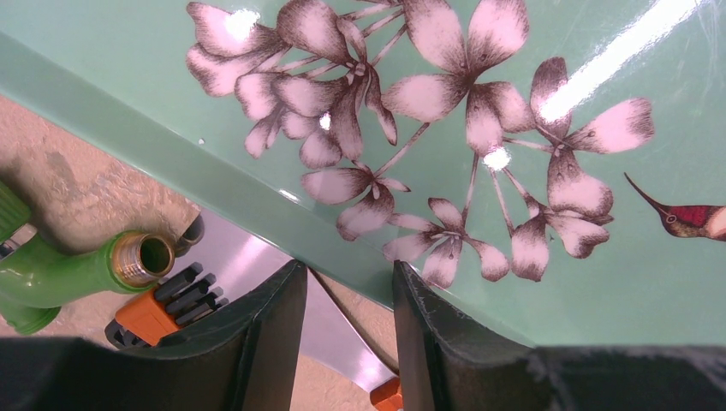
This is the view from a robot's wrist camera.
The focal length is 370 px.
Query: After spinning the image half a turn, is the knife blade at (230, 253) on the right-hand side?
Result: Yes.
Query: To line up the gripper with the green tap fitting at (49, 277), which way, left or right, should the green tap fitting at (49, 277) be moved in the camera's view?
Result: Right.
Query: To wedge a folded napkin into the gap between the green tap fitting at (49, 277) and the knife blade at (230, 253), which side of the knife blade at (230, 253) should it go against, from the camera's view: left or right?
Result: Left.
